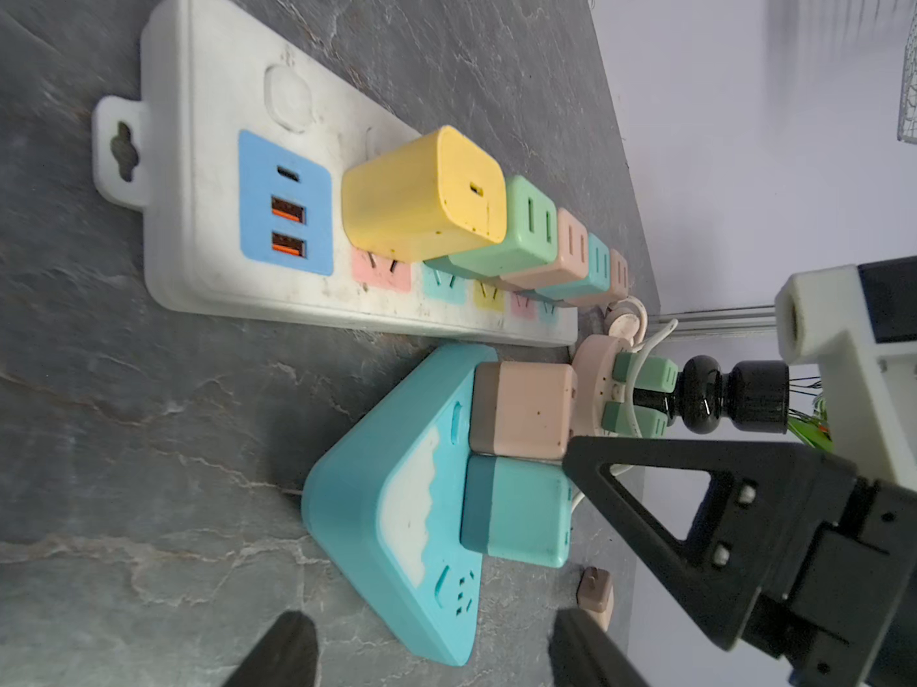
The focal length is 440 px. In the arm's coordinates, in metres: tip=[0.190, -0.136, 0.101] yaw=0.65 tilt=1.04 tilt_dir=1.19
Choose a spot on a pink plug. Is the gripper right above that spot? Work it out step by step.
Pink plug: at (523, 408)
Where the gripper would land: (209, 546)
Error right in the picture ≈ 0.106 m
Error up in the picture ≈ 0.039 m
Picture right, in the arm's axes = (cos(yaw), sin(yaw)) = (cos(0.65), sin(0.65)) = (0.796, 0.605)
Picture up, in the arm's axes = (-sin(yaw), cos(yaw)) = (-0.605, 0.796)
Move = error right · picture right + error up · picture up = 0.106 · (0.796, 0.605) + 0.039 · (-0.605, 0.796) = (0.061, 0.095) m
Target = tip + move = (0.190, -0.136) + (0.061, 0.095) = (0.251, -0.041) m
Length of the move = √(0.061² + 0.095²) = 0.113 m
Lined up (within 0.02 m)? 0.113 ≥ 0.02, so no
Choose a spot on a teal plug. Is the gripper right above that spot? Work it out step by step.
Teal plug: at (516, 510)
Where the gripper would land: (209, 546)
Error right in the picture ≈ 0.100 m
Error up in the picture ≈ -0.002 m
Picture right, in the arm's axes = (cos(yaw), sin(yaw)) = (cos(0.65), sin(0.65)) = (0.796, 0.605)
Picture up, in the arm's axes = (-sin(yaw), cos(yaw)) = (-0.605, 0.796)
Move = error right · picture right + error up · picture up = 0.100 · (0.796, 0.605) + (-0.002) · (-0.605, 0.796) = (0.081, 0.059) m
Target = tip + move = (0.190, -0.136) + (0.081, 0.059) = (0.271, -0.077) m
Length of the move = √(0.081² + 0.059²) = 0.100 m
Lined up (within 0.02 m)? 0.100 ≥ 0.02, so no
